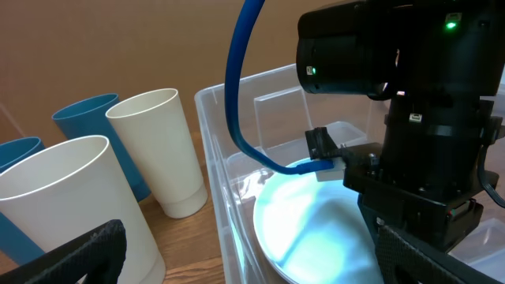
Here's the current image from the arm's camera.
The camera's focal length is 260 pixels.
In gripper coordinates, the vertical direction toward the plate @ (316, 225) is down.
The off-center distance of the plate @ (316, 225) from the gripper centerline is 7.1 centimeters right.
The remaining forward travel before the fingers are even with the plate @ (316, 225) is 14.6 centimeters.
